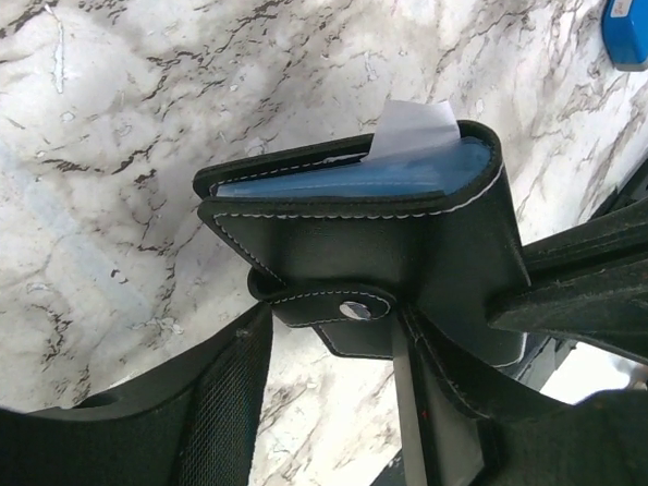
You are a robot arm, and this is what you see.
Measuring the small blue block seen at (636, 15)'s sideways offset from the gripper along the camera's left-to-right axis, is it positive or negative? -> positive
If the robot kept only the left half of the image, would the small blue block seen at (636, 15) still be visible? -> no
